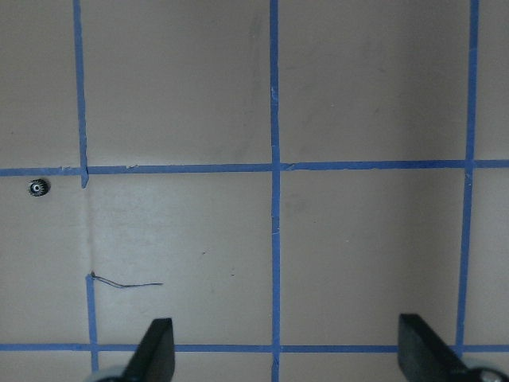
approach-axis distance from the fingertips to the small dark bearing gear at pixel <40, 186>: 31.8 cm.
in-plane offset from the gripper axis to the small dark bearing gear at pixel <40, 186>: Left: 29.0 cm, up: 2.8 cm.
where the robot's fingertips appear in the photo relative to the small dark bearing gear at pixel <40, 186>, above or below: Below.
